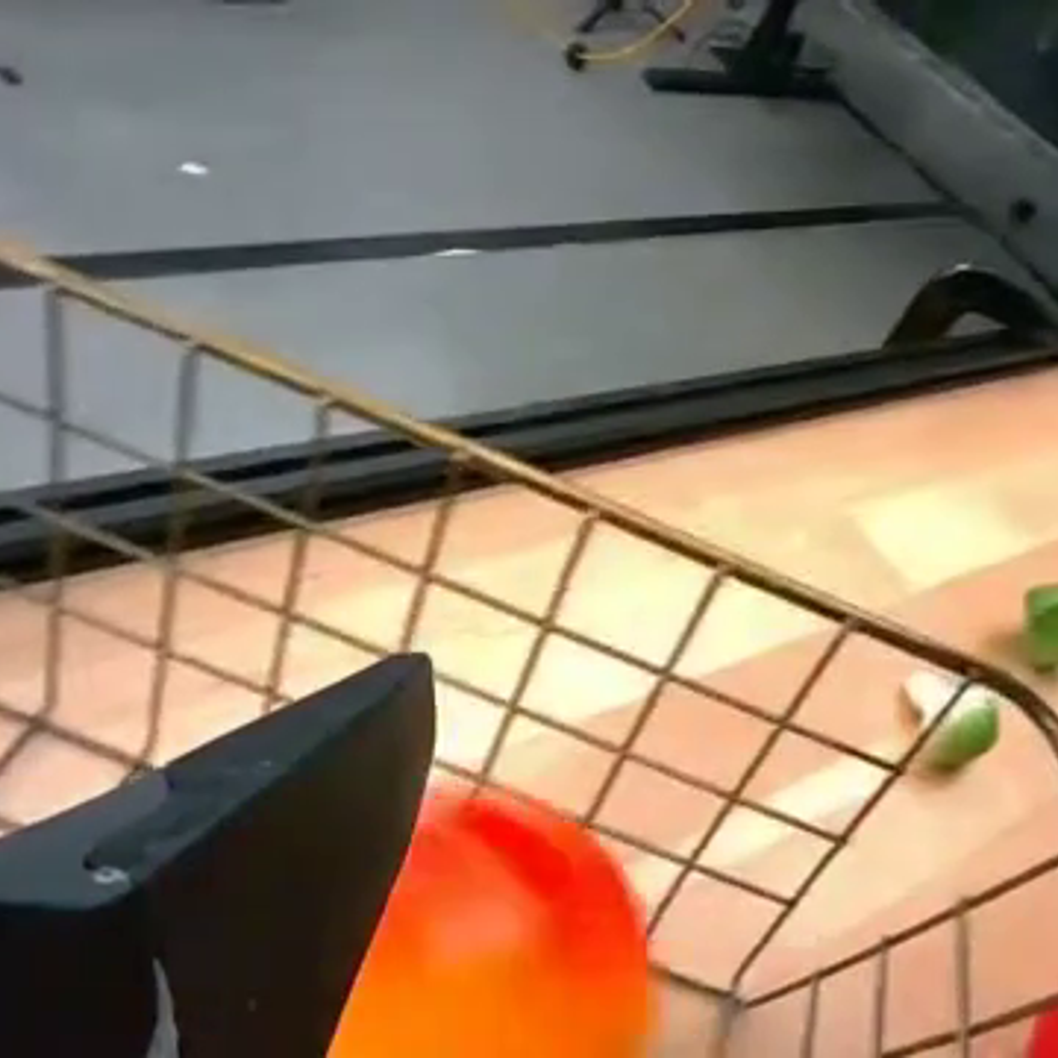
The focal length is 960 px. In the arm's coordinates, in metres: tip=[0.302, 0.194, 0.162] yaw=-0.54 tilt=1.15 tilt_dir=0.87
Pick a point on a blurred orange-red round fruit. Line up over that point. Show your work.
Blurred orange-red round fruit: pixel (489, 927)
Spot straight below the gripper: (553, 961)
Error right in the picture ~ -0.012 m
Error up in the picture ~ 0.004 m
Picture right, in the arm's axes = (cos(yaw), sin(yaw)) = (cos(-0.54), sin(-0.54)) = (0.858, -0.514)
Picture up, in the arm's axes = (-sin(yaw), cos(yaw)) = (0.514, 0.858)
Move = error right * picture right + error up * picture up = -0.012 * (0.858, -0.514) + 0.004 * (0.514, 0.858) = (-0.008, 0.010) m
New position = tip + move = (0.302, 0.194) + (-0.008, 0.010) = (0.294, 0.204) m
Length of the move = sqrt((-0.008)**2 + 0.010**2) = 0.013 m
Lined up before moving (within 0.02 m)? 0.013 < 0.02, so yes
